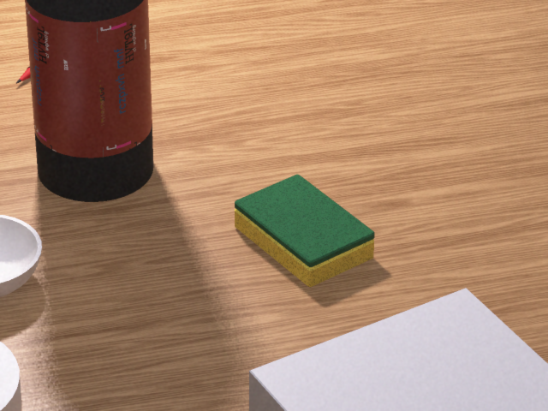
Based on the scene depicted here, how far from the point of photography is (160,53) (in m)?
1.724

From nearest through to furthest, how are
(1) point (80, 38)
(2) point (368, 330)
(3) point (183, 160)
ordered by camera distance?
1. (2) point (368, 330)
2. (1) point (80, 38)
3. (3) point (183, 160)

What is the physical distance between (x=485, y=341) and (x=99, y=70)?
35.8 centimetres

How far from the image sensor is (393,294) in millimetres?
1467

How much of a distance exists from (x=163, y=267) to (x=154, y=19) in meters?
0.344

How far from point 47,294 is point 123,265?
0.061 m

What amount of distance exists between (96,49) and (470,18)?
0.418 metres

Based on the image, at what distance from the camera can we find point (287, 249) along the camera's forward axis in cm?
147.6

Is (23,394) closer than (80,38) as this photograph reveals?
Yes

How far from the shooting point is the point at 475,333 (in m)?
1.323

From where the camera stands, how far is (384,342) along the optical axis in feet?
4.315

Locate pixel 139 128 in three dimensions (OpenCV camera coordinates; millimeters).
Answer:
(-99, -57, 1538)

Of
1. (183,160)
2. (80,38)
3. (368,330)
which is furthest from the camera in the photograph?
(183,160)

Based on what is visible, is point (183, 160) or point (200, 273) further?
point (183, 160)

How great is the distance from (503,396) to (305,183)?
0.314 meters

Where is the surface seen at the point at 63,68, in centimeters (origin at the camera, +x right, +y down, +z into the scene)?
(-14.9, -9.7, 148.9)

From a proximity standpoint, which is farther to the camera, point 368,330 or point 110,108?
point 110,108

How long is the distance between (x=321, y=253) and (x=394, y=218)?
9.6cm

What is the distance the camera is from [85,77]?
58.66 inches

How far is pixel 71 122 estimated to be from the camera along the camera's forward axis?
151.5cm

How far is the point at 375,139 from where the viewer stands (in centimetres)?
162.4

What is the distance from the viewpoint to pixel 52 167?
154.9cm

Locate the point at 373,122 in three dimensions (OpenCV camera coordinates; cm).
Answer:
(7.8, -6.6, 164.4)
